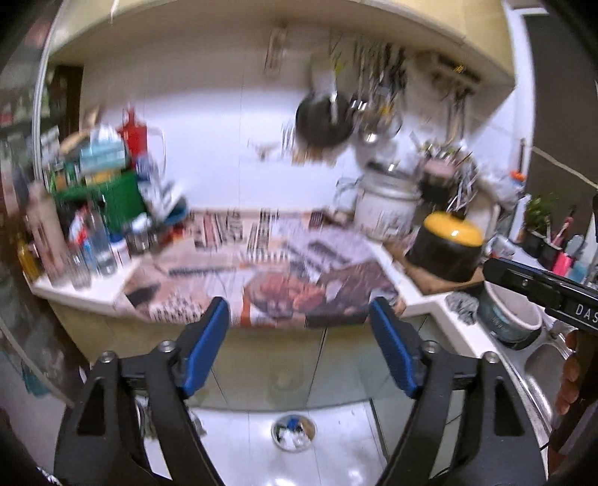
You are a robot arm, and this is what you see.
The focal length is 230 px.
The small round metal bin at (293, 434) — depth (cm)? Roughly 68.5 cm
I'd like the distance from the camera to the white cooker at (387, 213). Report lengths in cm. Roughly 75.8 cm
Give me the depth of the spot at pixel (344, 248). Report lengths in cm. Roughly 76.9 cm
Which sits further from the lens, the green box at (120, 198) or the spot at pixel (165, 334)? The green box at (120, 198)
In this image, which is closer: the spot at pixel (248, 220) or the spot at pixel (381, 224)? The spot at pixel (381, 224)
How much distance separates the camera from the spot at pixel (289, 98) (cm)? Roughly 75.4 cm
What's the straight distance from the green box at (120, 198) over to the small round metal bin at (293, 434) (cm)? Roughly 109.1 cm
